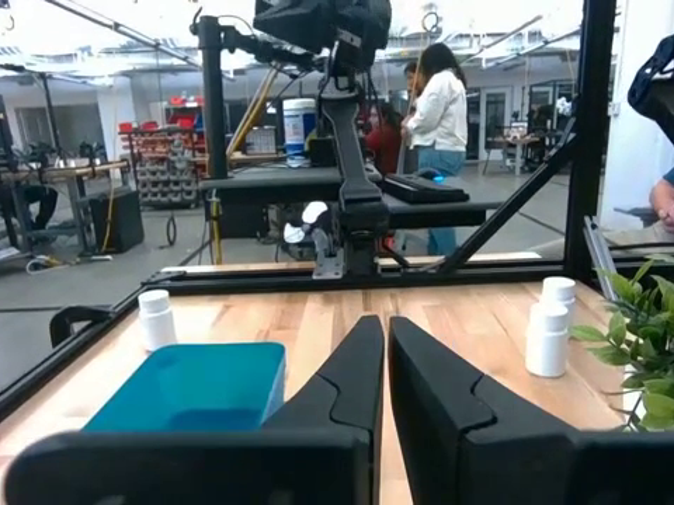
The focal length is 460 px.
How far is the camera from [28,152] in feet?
12.279

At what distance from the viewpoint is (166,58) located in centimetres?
440.5

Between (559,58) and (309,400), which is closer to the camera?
(309,400)

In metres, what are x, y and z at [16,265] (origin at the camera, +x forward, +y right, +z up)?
(3.602, -2.537, -0.106)

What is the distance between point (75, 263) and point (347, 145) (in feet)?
11.625

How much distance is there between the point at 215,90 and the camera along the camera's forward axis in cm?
102.7

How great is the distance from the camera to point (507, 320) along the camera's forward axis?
2.073 feet

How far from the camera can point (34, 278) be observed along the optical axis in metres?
3.294

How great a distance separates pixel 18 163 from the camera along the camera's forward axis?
3693mm

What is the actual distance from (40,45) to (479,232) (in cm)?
489.3

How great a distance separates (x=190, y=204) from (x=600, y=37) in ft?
13.820

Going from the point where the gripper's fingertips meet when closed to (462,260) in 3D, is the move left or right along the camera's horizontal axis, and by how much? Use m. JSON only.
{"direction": "right", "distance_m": 0.211}

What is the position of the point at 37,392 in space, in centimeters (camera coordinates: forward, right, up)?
(53.5, -35.3, -16.5)

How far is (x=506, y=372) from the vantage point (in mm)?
508

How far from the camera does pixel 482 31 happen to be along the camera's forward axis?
3.966 m

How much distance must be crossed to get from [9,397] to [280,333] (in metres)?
0.317

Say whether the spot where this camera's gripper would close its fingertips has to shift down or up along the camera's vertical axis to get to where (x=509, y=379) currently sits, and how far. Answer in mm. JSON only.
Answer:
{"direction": "down", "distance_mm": 119}

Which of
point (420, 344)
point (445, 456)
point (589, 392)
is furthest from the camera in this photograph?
point (589, 392)

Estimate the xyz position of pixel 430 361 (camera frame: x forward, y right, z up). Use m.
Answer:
(0.080, 0.016, -0.019)

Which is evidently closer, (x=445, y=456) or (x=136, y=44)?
(x=445, y=456)

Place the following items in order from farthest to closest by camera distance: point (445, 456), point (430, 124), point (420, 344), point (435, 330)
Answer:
point (430, 124) > point (435, 330) > point (420, 344) > point (445, 456)

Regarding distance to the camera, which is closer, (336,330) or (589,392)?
(589,392)

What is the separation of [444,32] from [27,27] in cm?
374.3

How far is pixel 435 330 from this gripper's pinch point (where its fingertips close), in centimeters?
52.9

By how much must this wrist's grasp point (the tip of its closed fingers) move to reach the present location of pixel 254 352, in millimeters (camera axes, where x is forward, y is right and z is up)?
(334, -92, -78)

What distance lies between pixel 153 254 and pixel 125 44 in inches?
84.81

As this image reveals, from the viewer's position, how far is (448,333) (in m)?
0.605
